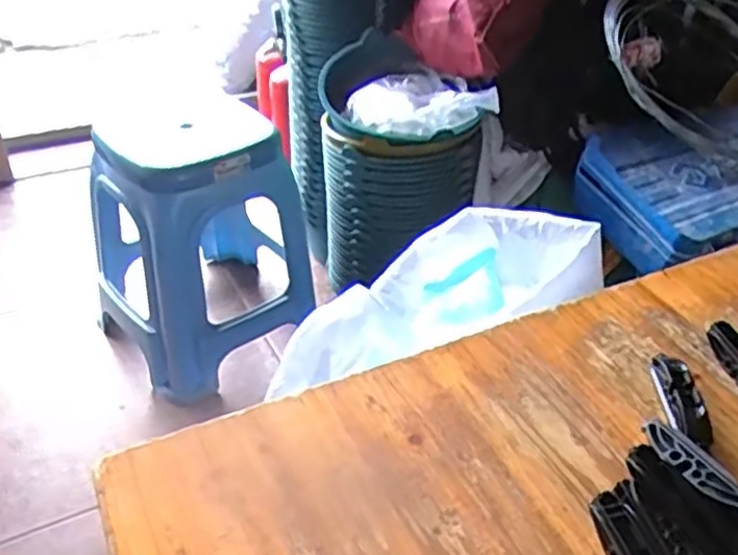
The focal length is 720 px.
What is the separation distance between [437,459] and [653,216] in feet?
3.135

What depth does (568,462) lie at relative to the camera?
0.421 metres

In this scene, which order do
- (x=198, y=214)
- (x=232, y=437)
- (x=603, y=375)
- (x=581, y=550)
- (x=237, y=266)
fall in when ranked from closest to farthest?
1. (x=581, y=550)
2. (x=232, y=437)
3. (x=603, y=375)
4. (x=198, y=214)
5. (x=237, y=266)

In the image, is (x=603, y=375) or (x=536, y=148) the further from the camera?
(x=536, y=148)

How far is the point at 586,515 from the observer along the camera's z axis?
1.283ft

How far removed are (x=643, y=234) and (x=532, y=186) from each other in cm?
27.4

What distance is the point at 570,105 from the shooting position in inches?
56.07

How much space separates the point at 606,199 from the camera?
1277 mm

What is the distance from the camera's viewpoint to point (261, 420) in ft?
1.471

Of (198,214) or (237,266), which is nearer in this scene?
(198,214)

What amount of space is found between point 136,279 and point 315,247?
1.461ft

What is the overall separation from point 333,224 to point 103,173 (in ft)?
1.576

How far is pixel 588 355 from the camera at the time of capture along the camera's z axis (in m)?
0.495

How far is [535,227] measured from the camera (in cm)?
72.0

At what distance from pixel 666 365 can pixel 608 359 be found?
39mm

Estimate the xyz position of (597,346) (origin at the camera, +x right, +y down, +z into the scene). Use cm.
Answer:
(16.0, 4.8, 50.2)

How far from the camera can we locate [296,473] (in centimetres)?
41.6

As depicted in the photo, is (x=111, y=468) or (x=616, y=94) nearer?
(x=111, y=468)

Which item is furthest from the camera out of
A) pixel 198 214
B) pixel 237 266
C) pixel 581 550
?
pixel 237 266

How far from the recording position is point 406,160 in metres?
1.350

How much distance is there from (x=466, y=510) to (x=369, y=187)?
1.027 metres

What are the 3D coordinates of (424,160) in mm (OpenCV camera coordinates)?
(105, -220, 1359)

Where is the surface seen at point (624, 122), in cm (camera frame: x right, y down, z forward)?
(53.2, -32.1, 149.4)
